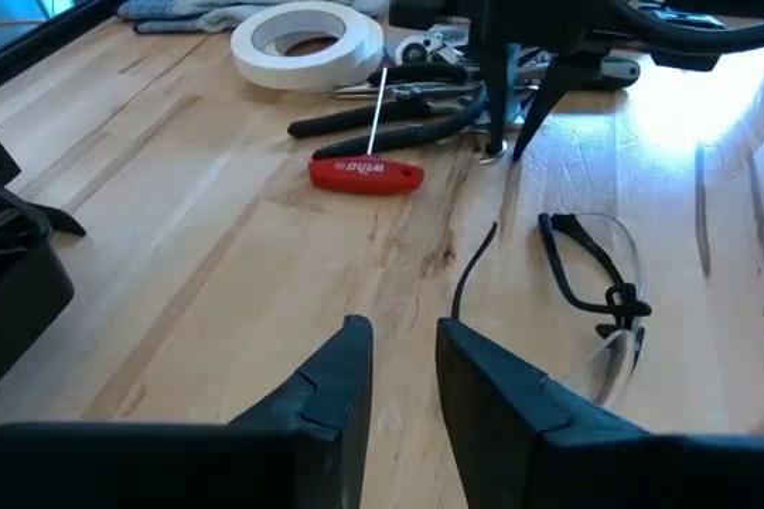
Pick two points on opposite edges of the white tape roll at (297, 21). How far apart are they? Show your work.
Physical span ≈ 12.8 cm
Edges: (231, 46), (382, 46)
Span in the image = 382 − 231 = 151 px
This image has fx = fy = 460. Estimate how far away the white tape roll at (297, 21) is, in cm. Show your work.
Depth = focal length × physical span ÷ span in the image = 460 × 12.8 ÷ 151 = 39.0 cm
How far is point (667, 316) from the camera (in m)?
0.237
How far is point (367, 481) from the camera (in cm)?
19.2
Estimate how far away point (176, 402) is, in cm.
21.9
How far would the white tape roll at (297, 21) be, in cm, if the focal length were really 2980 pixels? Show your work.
Depth = focal length × physical span ÷ span in the image = 2980 × 12.8 ÷ 151 = 252.6 cm
